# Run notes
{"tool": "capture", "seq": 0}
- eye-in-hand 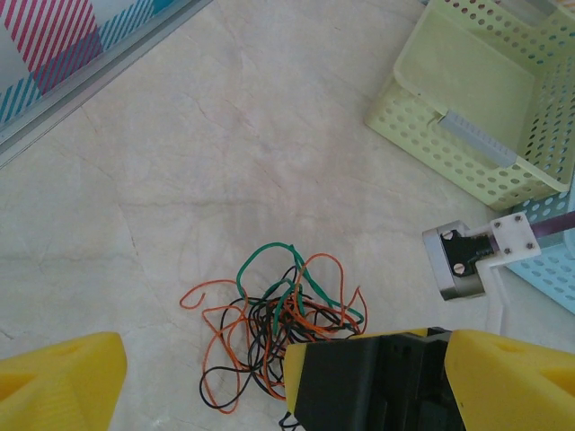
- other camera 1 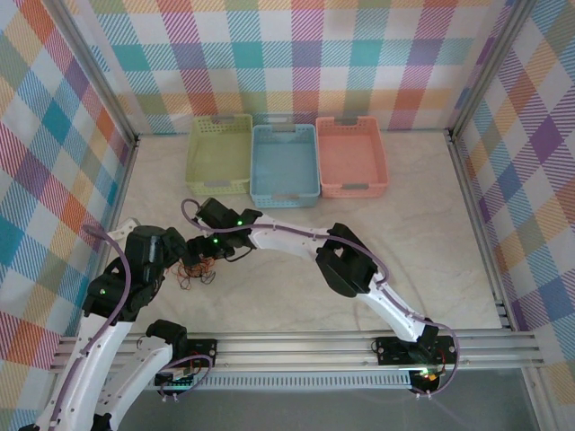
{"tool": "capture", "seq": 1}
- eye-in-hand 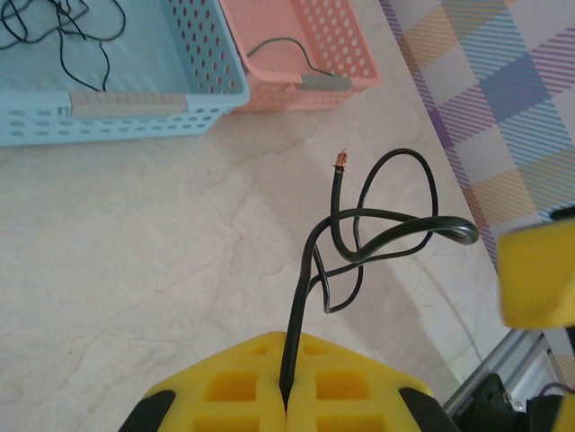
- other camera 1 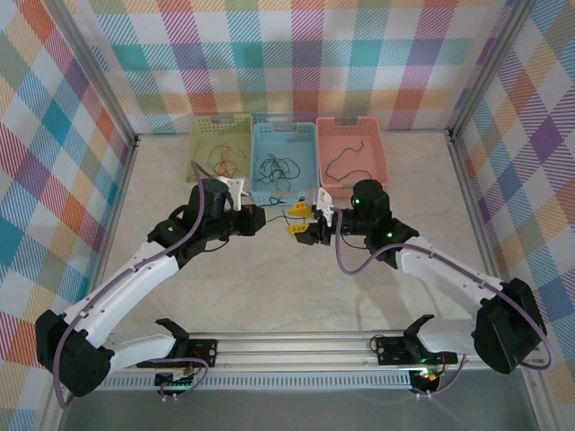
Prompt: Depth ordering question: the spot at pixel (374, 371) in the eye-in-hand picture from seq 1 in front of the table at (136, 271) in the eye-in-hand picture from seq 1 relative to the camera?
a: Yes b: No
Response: a

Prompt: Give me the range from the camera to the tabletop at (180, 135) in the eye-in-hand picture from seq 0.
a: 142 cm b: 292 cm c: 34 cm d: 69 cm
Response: c

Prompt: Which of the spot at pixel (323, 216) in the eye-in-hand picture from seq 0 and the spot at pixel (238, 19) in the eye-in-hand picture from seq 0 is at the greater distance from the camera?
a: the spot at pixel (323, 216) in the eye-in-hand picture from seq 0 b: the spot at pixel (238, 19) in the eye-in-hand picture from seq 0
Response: b

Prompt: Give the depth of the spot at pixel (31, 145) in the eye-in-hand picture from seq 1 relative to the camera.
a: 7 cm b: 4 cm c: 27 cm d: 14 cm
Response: c

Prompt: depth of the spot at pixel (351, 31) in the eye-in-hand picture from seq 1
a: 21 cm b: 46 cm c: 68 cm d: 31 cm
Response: b

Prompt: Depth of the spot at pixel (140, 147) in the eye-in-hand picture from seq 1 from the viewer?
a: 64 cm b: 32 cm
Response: b

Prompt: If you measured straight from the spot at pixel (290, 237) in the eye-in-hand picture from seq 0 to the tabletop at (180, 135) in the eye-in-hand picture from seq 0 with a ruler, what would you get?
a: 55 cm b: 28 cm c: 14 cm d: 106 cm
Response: c

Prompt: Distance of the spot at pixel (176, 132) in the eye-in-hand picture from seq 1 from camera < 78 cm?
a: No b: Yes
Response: b

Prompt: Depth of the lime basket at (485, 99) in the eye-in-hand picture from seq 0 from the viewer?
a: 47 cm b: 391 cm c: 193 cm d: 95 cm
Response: a

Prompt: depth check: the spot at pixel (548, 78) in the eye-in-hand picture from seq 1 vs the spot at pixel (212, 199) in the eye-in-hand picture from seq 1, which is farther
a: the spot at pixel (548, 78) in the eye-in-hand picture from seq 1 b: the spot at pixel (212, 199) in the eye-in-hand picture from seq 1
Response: a

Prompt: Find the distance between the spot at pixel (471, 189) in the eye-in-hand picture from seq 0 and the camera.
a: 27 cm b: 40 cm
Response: b

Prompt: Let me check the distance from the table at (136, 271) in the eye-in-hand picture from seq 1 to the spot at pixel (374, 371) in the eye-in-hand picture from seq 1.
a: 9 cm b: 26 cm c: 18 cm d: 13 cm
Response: b

